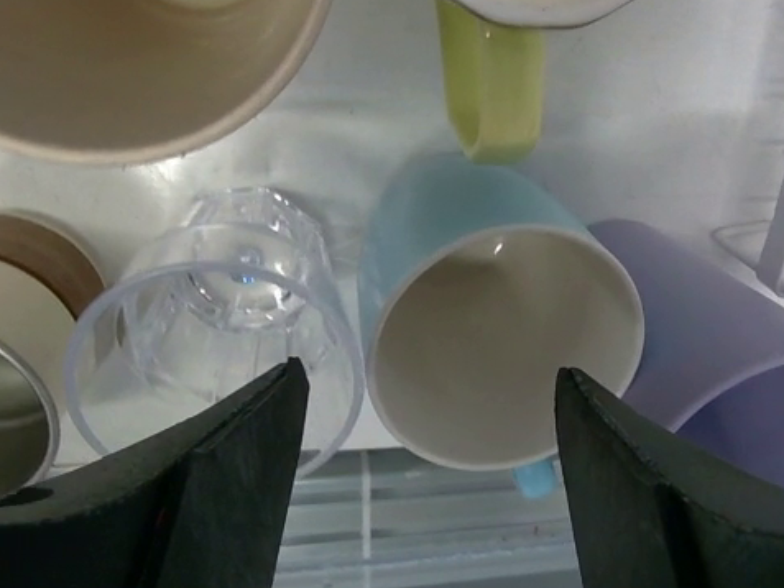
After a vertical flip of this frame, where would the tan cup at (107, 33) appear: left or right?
left
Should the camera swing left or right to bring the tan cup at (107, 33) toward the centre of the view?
left
